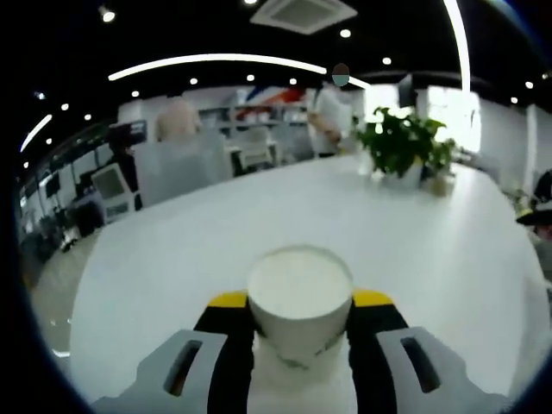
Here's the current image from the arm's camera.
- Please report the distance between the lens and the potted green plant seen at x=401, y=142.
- It's 0.480 meters away.
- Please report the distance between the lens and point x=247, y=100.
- It's 4.407 meters away.
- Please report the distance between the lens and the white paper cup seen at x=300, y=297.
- It's 0.074 meters away.
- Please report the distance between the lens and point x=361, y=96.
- It's 5.015 meters away.
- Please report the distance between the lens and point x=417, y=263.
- It's 0.261 meters away.
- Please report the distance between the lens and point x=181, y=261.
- It's 0.302 meters away.
